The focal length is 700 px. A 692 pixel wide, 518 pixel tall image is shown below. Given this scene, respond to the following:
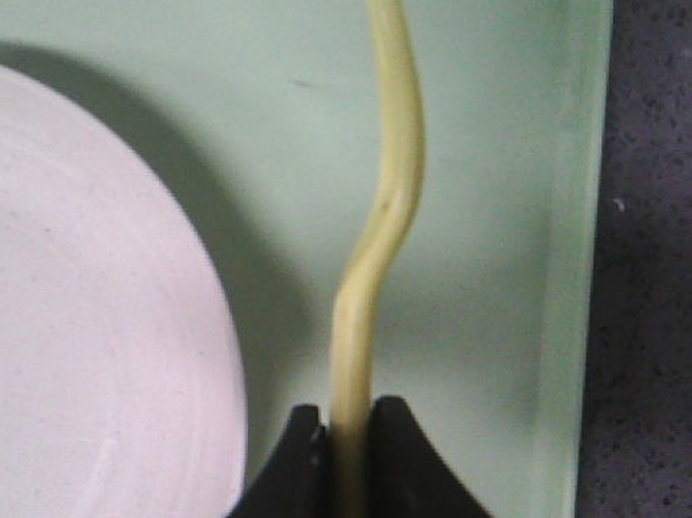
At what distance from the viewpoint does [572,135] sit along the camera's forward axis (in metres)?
0.20

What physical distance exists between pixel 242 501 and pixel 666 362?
155 mm

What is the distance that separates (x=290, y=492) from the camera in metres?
0.09

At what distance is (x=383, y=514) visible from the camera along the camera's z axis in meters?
0.09

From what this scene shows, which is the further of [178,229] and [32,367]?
[32,367]

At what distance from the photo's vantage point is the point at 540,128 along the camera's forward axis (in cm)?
20.0

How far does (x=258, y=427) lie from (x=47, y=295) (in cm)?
7.1

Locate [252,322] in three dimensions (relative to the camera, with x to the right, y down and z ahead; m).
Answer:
(-0.027, 0.018, 0.204)

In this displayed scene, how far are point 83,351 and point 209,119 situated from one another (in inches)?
3.00

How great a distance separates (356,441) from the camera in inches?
3.98

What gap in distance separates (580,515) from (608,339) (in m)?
0.05

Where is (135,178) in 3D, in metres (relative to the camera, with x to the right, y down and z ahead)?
(-0.054, -0.021, 0.182)

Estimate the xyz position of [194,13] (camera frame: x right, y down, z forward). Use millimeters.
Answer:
(-44, -72, 208)

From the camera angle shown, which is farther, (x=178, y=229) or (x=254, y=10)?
(x=254, y=10)

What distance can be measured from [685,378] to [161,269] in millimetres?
149

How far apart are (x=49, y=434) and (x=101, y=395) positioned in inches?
0.73

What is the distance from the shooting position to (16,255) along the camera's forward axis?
0.20 meters

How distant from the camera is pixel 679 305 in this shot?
0.20 meters

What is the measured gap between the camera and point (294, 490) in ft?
0.28

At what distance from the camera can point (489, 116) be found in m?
0.20
